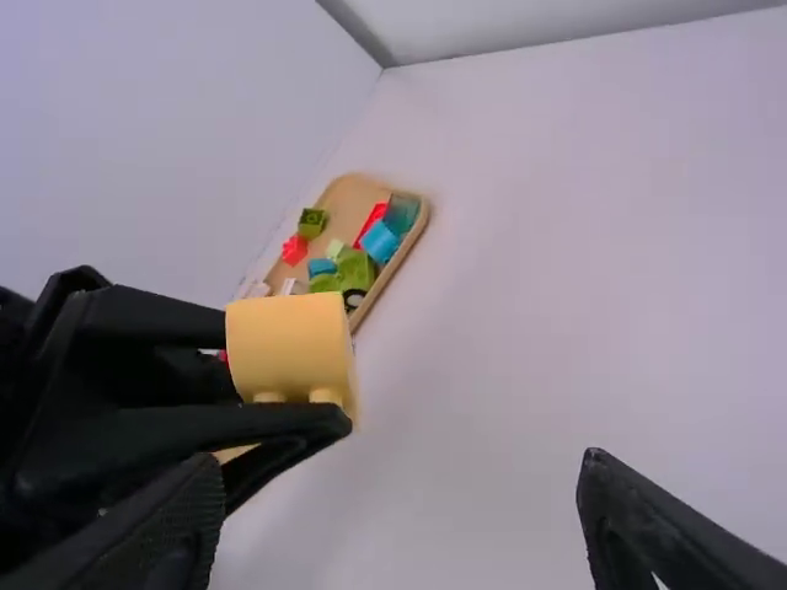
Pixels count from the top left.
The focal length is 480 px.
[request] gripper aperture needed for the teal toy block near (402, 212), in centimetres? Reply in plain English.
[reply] Looks like 3.3 centimeters.
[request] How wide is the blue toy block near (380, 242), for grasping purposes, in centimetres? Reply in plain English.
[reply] 3.6 centimeters or so.
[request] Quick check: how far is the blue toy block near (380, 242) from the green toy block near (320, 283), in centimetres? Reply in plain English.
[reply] Estimated: 8.9 centimeters.
